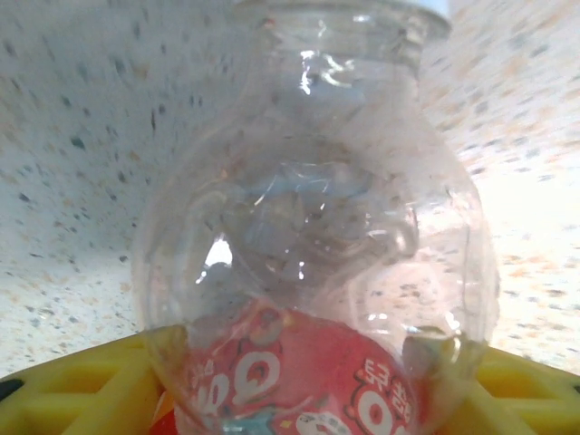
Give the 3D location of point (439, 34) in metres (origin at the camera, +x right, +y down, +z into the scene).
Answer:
(0.040, -0.048, 0.093)

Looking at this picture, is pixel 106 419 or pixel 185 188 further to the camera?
pixel 185 188

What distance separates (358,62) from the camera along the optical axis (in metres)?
0.096

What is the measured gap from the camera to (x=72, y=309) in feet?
0.422

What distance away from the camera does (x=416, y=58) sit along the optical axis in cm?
9.5

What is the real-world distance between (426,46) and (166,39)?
0.230ft

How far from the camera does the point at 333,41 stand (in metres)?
0.094

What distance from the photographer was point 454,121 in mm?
101

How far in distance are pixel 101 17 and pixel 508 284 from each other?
15.0 centimetres

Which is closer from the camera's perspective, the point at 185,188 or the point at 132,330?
the point at 185,188

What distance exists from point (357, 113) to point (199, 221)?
0.186 ft

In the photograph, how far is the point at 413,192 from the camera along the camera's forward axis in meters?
0.109

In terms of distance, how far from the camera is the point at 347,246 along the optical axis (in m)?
0.110

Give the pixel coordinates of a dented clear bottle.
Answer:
[308,273]

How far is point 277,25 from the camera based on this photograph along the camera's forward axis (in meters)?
0.093

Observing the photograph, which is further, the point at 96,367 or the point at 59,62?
the point at 59,62

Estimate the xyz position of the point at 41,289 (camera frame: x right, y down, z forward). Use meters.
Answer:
(-0.090, 0.026, 0.126)

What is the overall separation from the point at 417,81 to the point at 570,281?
89mm
